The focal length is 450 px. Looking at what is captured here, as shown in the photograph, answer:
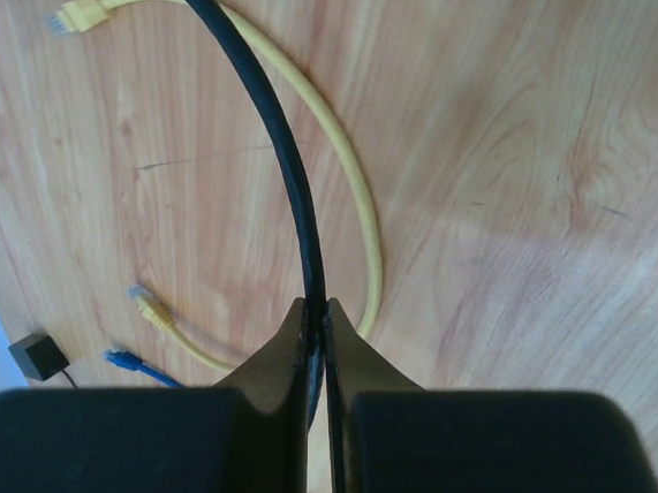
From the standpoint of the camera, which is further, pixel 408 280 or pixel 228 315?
pixel 228 315

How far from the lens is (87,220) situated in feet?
1.062

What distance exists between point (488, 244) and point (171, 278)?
211mm

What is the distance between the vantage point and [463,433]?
3.2 cm

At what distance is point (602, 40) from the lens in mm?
117

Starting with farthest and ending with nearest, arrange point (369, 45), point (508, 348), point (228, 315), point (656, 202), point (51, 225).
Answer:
point (51, 225) → point (228, 315) → point (508, 348) → point (369, 45) → point (656, 202)

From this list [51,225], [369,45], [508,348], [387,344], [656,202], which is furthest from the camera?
[51,225]

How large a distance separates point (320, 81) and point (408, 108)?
0.117 feet

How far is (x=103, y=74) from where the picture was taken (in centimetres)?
23.5

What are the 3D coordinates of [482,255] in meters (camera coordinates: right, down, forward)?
(0.056, 0.003, 0.164)

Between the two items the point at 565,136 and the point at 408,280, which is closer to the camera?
the point at 565,136

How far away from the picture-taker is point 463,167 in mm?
153

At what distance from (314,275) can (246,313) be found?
14.7cm

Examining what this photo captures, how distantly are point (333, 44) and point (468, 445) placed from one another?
15.2cm

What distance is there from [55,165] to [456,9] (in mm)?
291

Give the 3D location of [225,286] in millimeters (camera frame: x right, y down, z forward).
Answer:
(-61, 24, 264)

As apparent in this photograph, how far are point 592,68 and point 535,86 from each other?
15mm

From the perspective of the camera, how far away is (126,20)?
20.7cm

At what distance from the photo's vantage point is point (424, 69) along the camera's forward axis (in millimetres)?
145

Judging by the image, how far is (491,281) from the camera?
6.57 inches

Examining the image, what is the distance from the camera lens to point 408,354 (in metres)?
0.207

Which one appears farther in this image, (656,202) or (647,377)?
(647,377)

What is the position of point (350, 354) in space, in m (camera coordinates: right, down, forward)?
(0.005, 0.024, 0.097)
